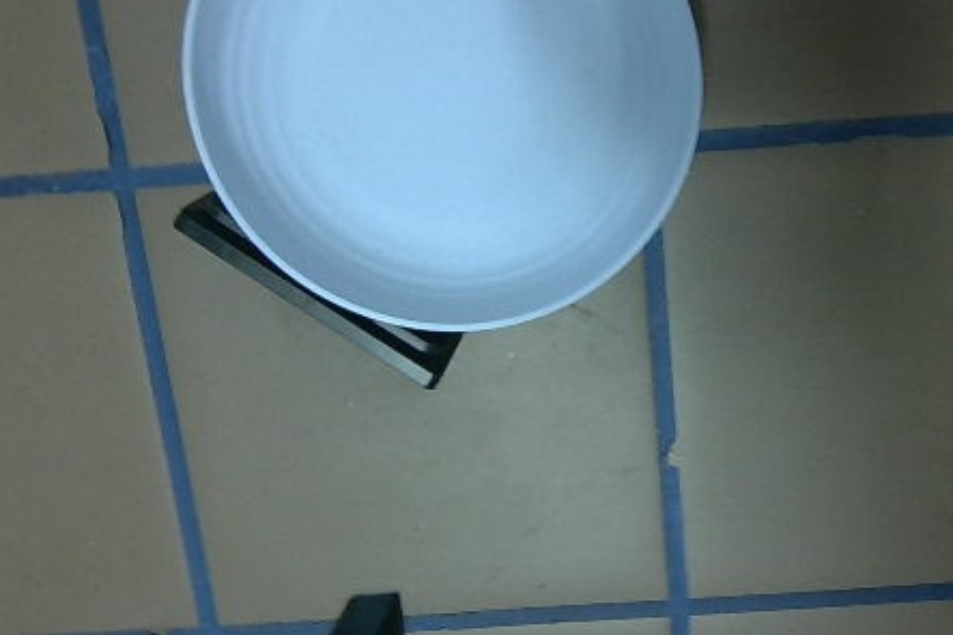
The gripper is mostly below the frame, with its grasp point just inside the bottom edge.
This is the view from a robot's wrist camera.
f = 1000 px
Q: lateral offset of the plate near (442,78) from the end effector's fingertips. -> 0.093 m to the left
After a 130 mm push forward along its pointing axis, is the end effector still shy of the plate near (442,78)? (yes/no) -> yes
